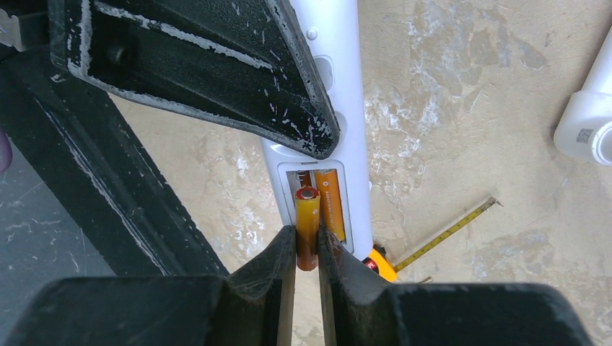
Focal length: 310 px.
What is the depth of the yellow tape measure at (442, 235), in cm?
28.5
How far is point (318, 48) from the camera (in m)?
0.099
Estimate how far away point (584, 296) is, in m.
0.312
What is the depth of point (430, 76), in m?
0.257
